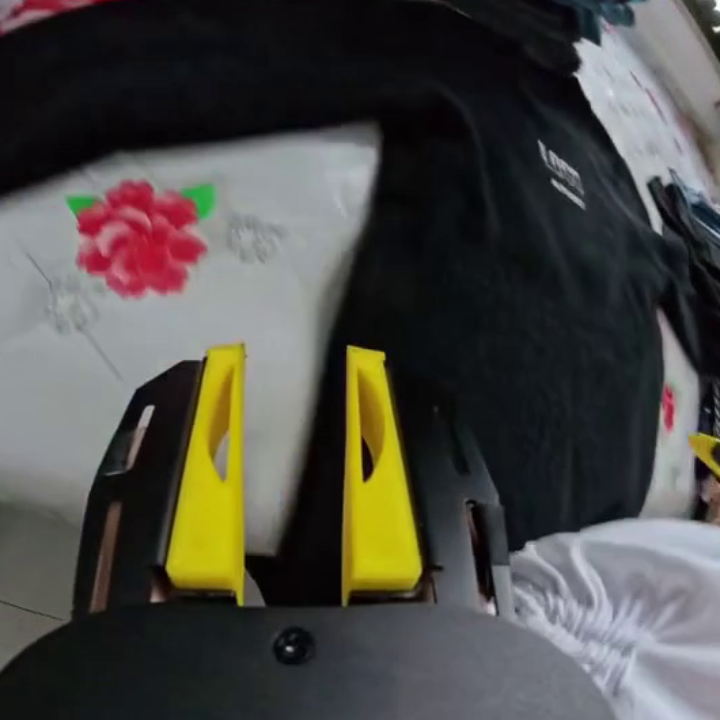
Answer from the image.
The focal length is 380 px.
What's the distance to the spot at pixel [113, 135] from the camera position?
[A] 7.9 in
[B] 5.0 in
A
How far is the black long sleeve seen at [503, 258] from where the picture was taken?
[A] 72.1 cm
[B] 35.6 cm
B
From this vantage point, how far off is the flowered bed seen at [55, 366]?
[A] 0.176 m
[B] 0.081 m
A
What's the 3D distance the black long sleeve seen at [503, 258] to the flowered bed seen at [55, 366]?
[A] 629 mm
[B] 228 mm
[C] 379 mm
C
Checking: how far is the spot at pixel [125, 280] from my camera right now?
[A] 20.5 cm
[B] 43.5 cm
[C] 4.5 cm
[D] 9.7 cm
A
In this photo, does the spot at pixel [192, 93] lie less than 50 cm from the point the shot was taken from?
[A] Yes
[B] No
A
